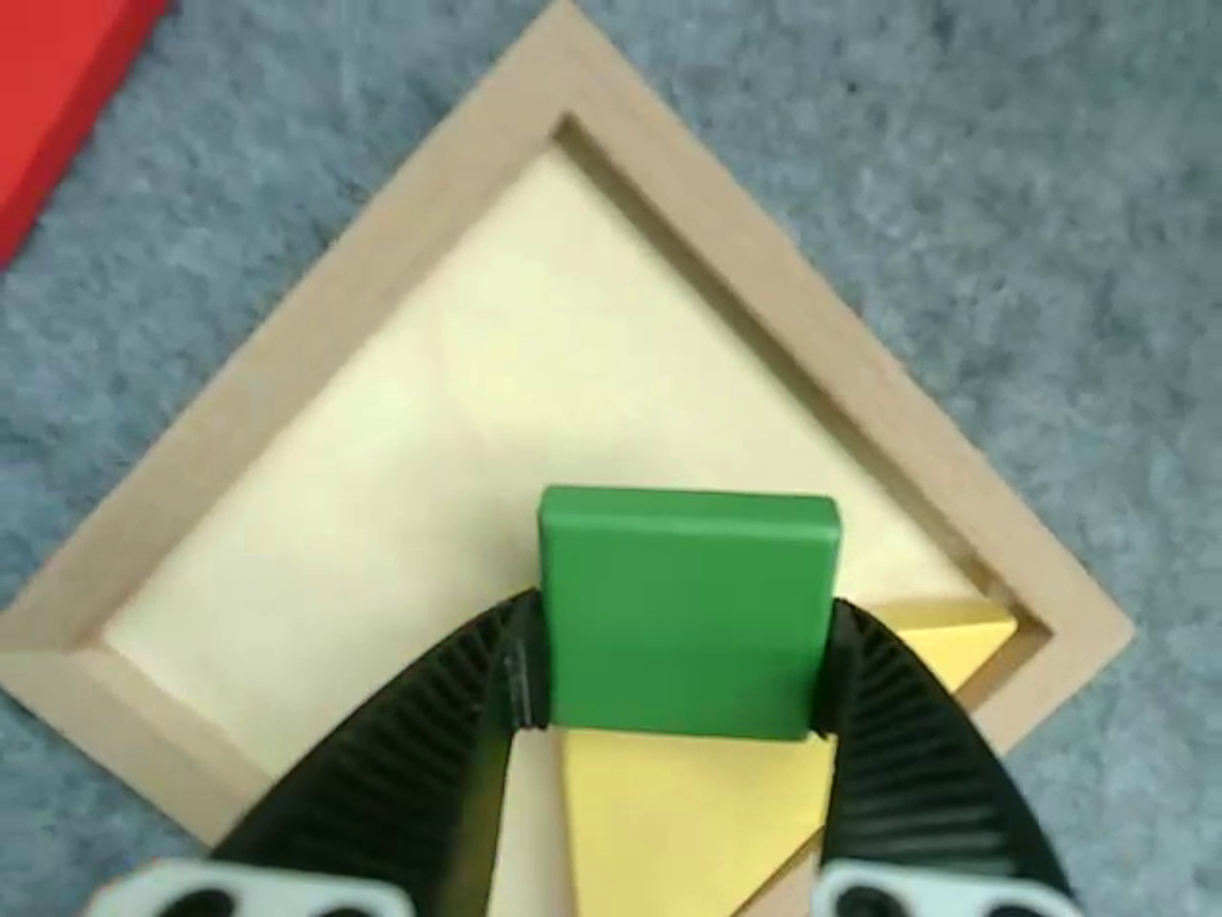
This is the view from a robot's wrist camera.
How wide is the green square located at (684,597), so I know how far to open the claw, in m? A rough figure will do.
0.04 m
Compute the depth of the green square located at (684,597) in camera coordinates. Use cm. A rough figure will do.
11 cm
